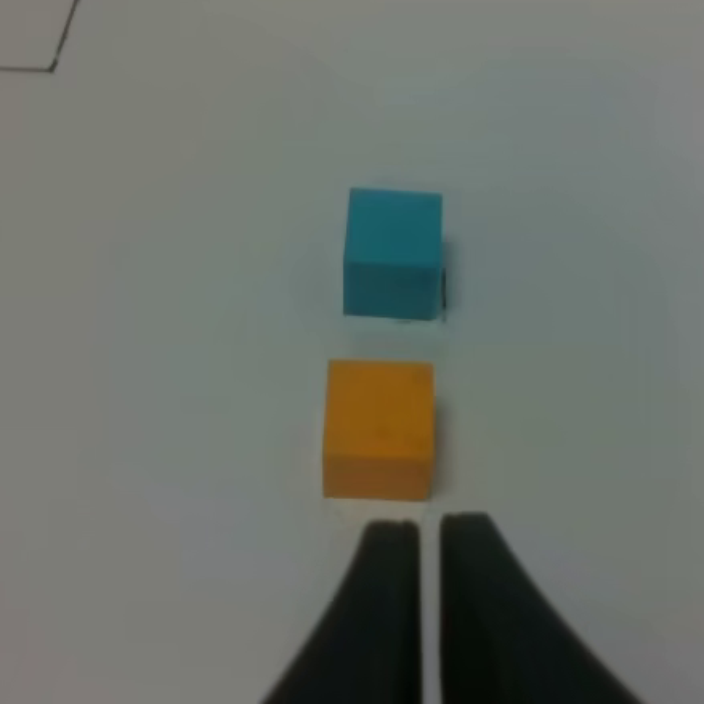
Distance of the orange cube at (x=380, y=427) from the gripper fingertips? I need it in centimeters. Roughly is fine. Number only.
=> 24
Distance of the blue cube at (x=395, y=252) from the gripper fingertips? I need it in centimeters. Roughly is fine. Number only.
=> 29
